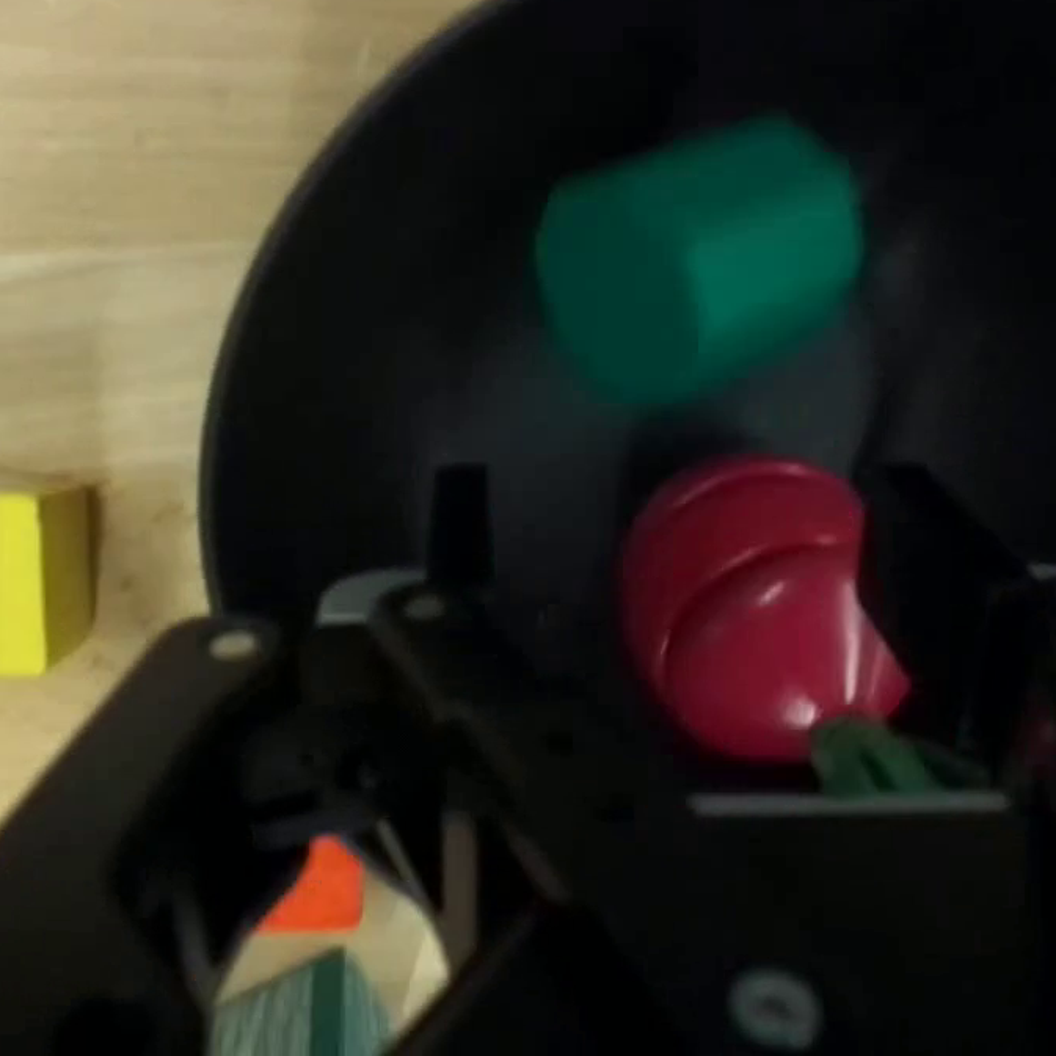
[request] how wide the green block at 695,253 is, in meters?
[reply] Approx. 0.055 m.
